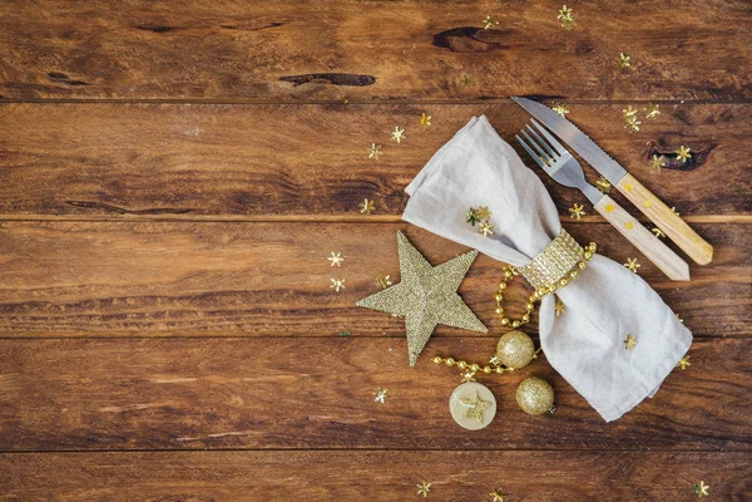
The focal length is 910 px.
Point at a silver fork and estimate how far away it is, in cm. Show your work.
Pixel: (599, 200)
Opposite edges: (523, 129), (687, 280)
Apparent size = √((687 − 523)² + (280 − 129)²) = 223 px
Physical size ≈ 19.7 cm
Depth = focal length × physical size ÷ apparent size = 910 × 19.7 ÷ 223 = 80.4 cm
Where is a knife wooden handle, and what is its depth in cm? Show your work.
Pixel: (667, 220)
Opposite edges: (622, 180), (711, 260)
Apparent size = √((711 − 622)² + (260 − 180)²) = 120 px
Physical size ≈ 10.6 cm
Depth = focal length × physical size ÷ apparent size = 910 × 10.6 ÷ 120 = 80.4 cm
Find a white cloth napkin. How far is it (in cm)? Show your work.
Pixel: (583, 298)
Opposite edges: (440, 149), (658, 385)
Apparent size = √((658 − 440)² + (385 − 149)²) = 321 px
Physical size ≈ 28.2 cm
Depth = focal length × physical size ÷ apparent size = 910 × 28.2 ÷ 321 = 79.9 cm
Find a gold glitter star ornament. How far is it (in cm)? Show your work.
Pixel: (426, 296)
Opposite edges: (397, 231), (448, 325)
Apparent size = √((448 − 397)² + (325 − 231)²) = 107 px
Physical size ≈ 9.5 cm
Depth = focal length × physical size ÷ apparent size = 910 × 9.5 ÷ 107 = 80.8 cm
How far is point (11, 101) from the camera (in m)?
0.828
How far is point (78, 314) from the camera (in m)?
0.834
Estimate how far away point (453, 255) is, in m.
0.827
